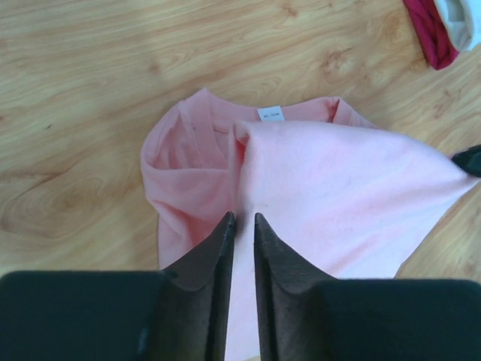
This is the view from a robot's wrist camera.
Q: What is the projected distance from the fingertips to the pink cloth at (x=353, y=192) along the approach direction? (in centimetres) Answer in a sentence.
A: Along the gripper's pointing direction, the pink cloth at (x=353, y=192) lies ahead of the fingertips by 4.5 centimetres.
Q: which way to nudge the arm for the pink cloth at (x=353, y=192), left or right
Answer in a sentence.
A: To line up with the pink cloth at (x=353, y=192), the gripper must shift right.
